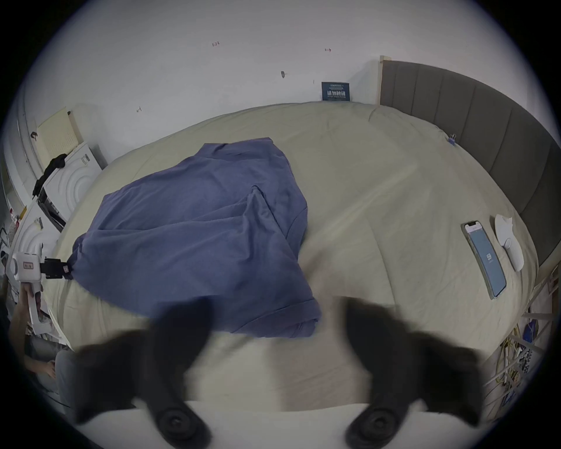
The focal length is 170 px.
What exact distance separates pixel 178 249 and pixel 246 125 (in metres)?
0.487

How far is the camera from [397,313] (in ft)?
0.420

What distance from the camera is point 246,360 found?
123 millimetres

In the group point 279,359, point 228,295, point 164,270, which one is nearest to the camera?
point 279,359

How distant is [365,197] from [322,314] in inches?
6.84

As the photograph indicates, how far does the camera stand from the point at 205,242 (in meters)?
0.225

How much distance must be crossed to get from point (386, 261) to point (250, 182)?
22.3 centimetres

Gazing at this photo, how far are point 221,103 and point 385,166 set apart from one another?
0.955 meters

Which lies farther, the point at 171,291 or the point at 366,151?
the point at 366,151

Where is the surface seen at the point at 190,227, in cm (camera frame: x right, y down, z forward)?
(-14.2, 0.4, 23.9)

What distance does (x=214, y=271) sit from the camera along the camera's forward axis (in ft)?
0.653

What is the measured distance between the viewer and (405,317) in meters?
0.122

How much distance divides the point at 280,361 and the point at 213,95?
113.9 cm

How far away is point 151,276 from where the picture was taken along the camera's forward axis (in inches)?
7.85

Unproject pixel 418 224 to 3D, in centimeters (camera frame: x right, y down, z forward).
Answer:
(19.8, -0.1, 18.5)

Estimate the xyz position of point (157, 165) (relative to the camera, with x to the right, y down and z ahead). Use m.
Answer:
(-0.413, -0.201, 0.433)

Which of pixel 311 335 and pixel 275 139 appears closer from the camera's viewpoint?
pixel 311 335

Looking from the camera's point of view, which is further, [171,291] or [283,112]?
[283,112]

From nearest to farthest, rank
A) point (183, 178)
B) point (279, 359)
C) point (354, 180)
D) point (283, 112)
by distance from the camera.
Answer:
point (279, 359), point (354, 180), point (183, 178), point (283, 112)

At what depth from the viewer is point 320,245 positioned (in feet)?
0.624

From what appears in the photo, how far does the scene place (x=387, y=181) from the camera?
242 millimetres

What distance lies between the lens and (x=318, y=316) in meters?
0.153

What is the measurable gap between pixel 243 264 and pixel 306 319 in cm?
10.0
